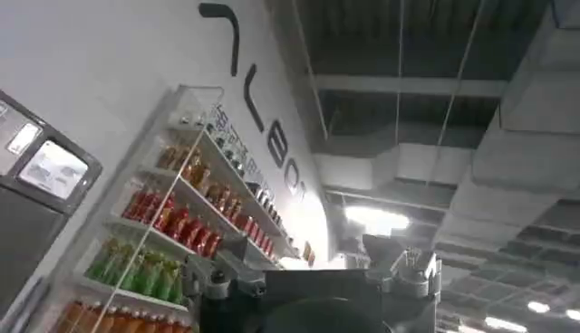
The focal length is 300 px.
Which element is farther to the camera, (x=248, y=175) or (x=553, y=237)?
(x=553, y=237)

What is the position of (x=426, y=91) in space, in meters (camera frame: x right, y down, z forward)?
(1.658, -1.006, 3.725)

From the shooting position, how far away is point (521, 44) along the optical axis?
3344 mm

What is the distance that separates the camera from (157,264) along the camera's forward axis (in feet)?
5.80

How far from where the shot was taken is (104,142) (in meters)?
1.59

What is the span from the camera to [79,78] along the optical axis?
1416mm

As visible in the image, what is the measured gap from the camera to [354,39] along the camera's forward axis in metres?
4.22

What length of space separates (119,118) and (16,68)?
0.50 metres

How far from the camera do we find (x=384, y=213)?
6621 millimetres

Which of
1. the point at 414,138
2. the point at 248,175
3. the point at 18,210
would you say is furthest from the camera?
the point at 414,138

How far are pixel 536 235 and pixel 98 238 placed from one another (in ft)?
21.54

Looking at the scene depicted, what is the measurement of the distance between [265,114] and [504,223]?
443.4cm

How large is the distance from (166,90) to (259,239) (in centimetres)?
164.8

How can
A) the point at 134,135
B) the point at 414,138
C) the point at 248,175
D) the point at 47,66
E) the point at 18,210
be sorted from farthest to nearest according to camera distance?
the point at 414,138, the point at 248,175, the point at 134,135, the point at 47,66, the point at 18,210

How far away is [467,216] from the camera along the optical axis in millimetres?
5235

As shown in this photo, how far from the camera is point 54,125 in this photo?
1.35m

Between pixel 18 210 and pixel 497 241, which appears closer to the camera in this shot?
pixel 18 210

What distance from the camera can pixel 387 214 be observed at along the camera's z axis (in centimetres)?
666.4

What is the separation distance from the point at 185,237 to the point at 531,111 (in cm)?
344.9

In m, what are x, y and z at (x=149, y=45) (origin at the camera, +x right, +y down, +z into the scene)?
(-0.850, -0.751, 1.763)

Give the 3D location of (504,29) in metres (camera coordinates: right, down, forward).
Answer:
(2.409, -1.634, 3.390)

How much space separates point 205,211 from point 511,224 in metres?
5.18

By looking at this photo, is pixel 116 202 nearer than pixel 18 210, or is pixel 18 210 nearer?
pixel 18 210
